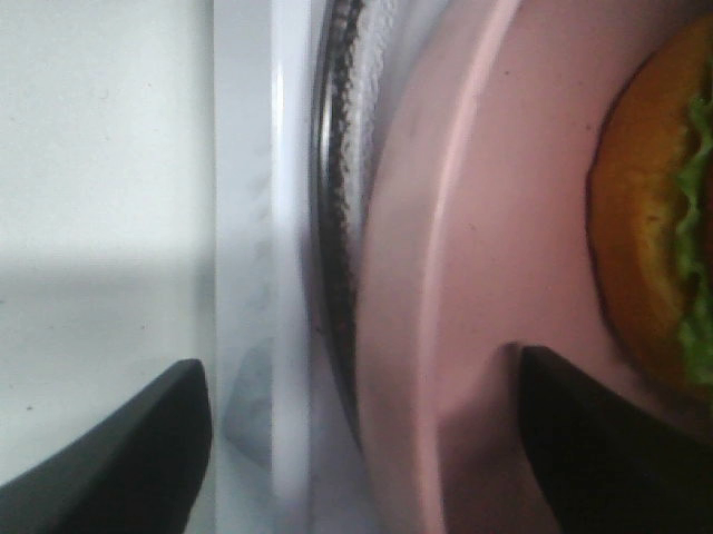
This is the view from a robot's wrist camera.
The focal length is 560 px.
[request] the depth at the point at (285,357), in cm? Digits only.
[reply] 9.8
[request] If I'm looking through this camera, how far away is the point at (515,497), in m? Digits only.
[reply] 0.126
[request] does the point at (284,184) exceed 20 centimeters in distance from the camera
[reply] no
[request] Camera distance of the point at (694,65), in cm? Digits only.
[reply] 13.3
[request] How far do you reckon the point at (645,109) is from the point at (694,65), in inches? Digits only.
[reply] 0.5
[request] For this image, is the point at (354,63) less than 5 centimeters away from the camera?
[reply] no
